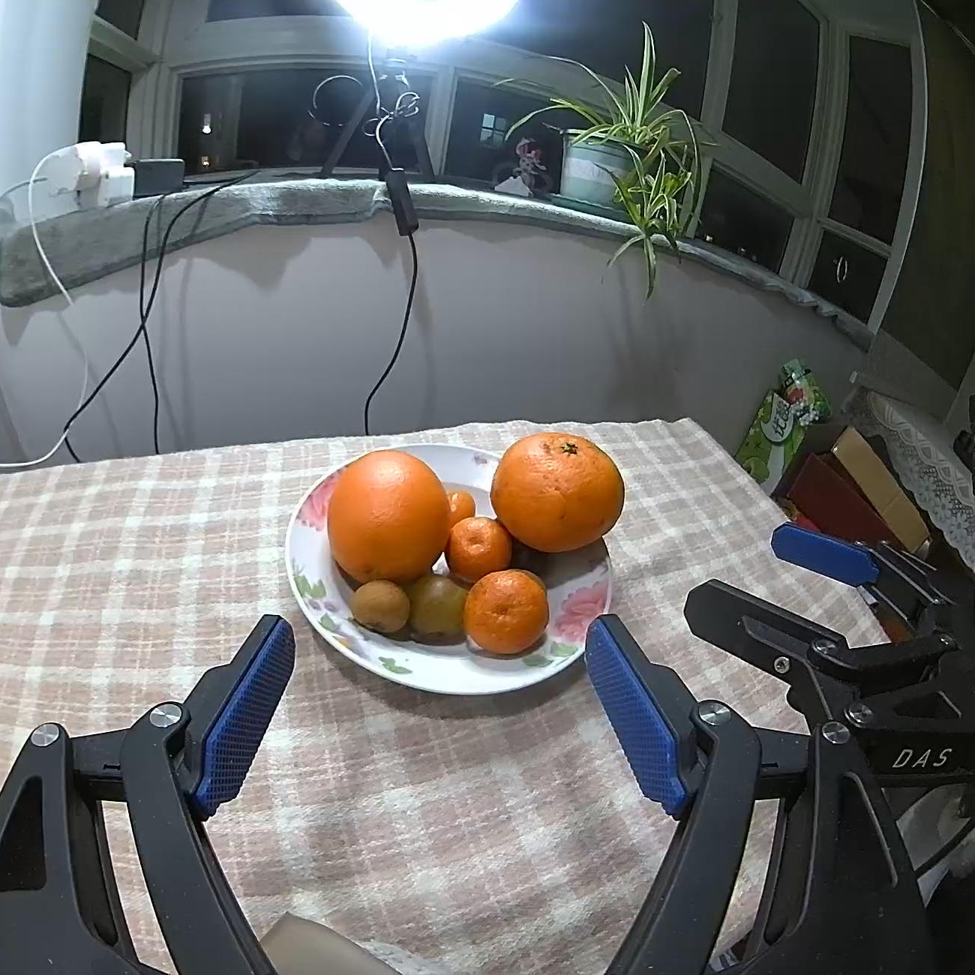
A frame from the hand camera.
Q1. In top-left-origin pixel coordinates, is the y of the big orange at (388,505) minus the y of the potted plant negative or positive?
(A) negative
(B) positive
A1. B

Q2. Is it true or false that the potted plant lies on the side of the big orange at (388,505) opposite the right?
(A) true
(B) false
A2. B

Q3. Making a collage where they overlap and the real depth order is kept, which of the big orange at (388,505) or the potted plant goes behind?
(A) the potted plant
(B) the big orange
A3. A

Q4. If this photo were printed on thin paper and viewed through the back against a light, would the big orange at (388,505) appear to the right or left of the potted plant?
(A) left
(B) right
A4. B

Q5. If the two objects were actually the same size, which would look bigger in the image, the big orange at (388,505) or the potted plant?
(A) the big orange
(B) the potted plant
A5. A

Q6. Suppose you tipped the photo onto its side so its top edge faced right. Which of the potted plant or the big orange at (388,505) would sit nearer the left edge?
(A) the big orange
(B) the potted plant
A6. A

